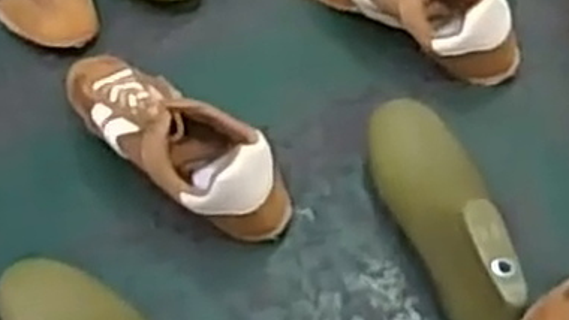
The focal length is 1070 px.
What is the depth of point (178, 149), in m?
0.864
